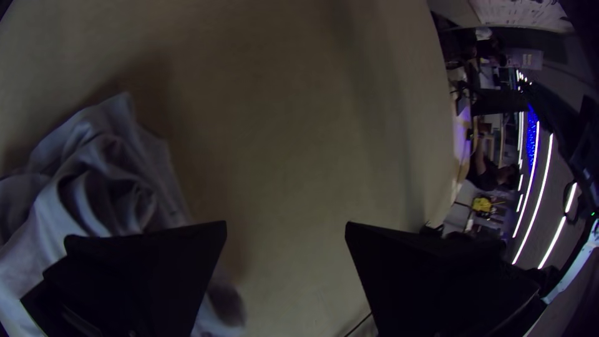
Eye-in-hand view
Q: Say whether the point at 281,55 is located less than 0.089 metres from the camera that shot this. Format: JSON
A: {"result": false}
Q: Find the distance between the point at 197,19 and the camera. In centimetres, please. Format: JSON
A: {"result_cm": 14.2}
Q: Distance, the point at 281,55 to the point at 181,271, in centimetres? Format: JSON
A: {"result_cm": 19.5}
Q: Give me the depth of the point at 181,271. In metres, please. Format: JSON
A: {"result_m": 0.066}
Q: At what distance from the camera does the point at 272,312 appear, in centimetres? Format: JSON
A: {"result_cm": 23.4}
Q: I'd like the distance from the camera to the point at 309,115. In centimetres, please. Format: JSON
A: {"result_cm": 21.4}
